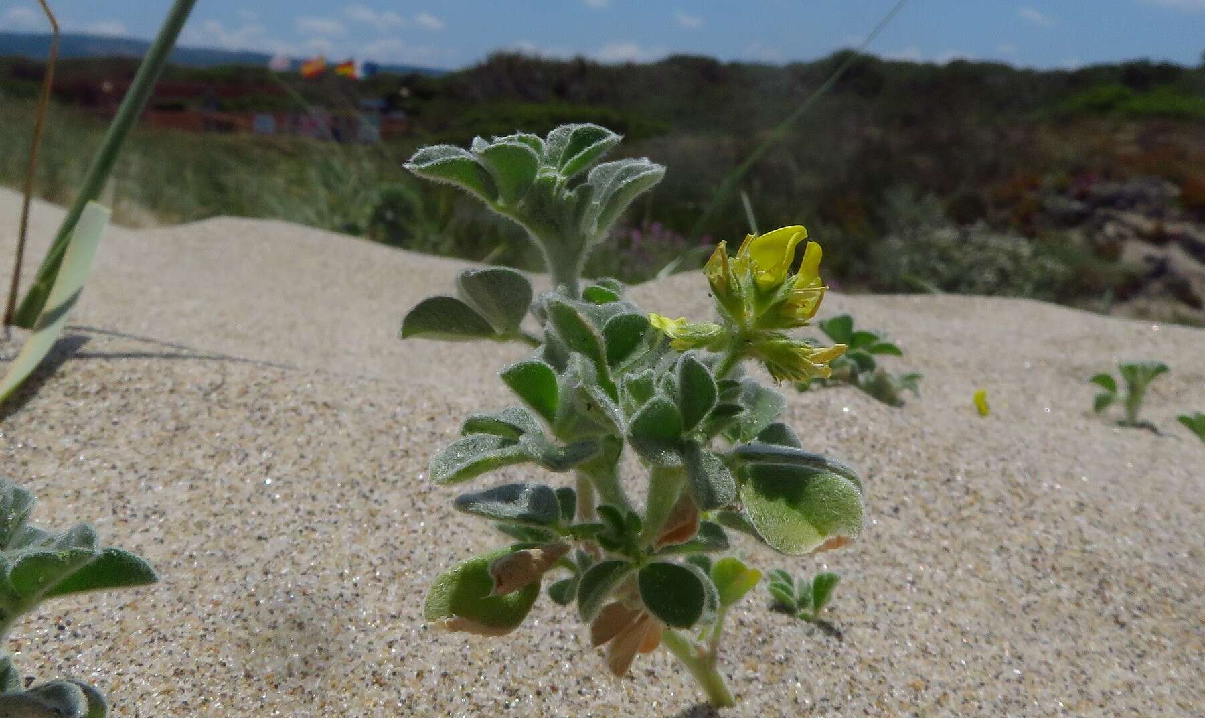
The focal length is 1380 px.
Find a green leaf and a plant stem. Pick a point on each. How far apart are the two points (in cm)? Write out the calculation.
Green leaf: at (793, 459), depth ≈ 14.8 cm
Plant stem: at (699, 668), depth ≈ 17.9 cm
Gap across the image ≈ 3.0 cm
Depth gap = 17.9 − 14.8 = 3.1 cm
Distance = √(gap across the image² + depth gap²) = √(3.0² + 3.1²) = 4.3 cm
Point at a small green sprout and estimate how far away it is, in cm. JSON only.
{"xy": [628, 410], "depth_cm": 15.0}
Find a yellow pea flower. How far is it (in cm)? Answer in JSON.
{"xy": [774, 254], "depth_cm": 14.4}
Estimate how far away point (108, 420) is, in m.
0.241
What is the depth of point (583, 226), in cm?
16.4
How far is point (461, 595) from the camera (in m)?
0.159
